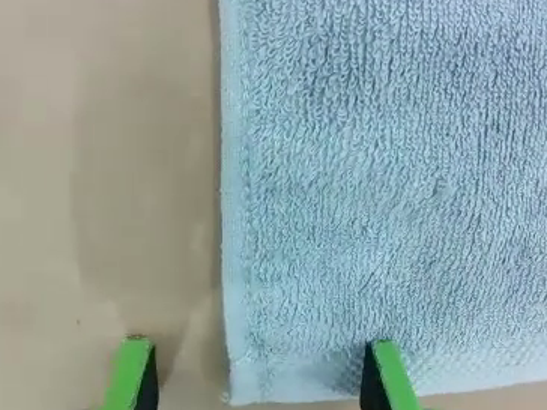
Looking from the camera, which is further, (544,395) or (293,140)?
(544,395)

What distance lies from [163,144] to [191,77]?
0.057 feet

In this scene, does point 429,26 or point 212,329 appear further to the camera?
point 212,329

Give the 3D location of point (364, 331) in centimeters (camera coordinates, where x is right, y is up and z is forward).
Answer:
(2.5, -3.4, 14.6)

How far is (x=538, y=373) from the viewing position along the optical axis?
157 millimetres

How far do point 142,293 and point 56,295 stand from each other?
0.024 meters

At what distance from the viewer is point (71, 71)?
0.387ft

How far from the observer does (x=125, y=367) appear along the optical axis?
0.406 ft

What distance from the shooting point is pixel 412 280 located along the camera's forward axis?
0.142m

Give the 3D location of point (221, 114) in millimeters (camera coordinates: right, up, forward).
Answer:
(-12, 21, 124)

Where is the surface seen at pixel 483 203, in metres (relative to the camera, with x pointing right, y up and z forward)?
(0.054, 0.001, 0.134)

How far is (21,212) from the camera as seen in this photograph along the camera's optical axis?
13.0cm

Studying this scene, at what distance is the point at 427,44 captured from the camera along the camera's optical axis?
0.119 m

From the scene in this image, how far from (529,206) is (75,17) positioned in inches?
4.83

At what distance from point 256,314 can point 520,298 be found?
0.077 m

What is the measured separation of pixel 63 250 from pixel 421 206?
0.302ft

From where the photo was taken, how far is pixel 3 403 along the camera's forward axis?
152 millimetres

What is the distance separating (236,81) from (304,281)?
0.054 m

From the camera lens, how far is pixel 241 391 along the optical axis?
151 mm

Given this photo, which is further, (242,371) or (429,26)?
(242,371)

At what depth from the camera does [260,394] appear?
0.501 feet
